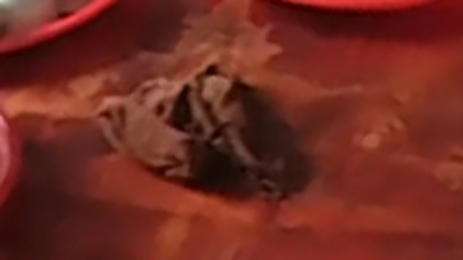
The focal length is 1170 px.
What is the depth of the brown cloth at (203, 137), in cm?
76.9
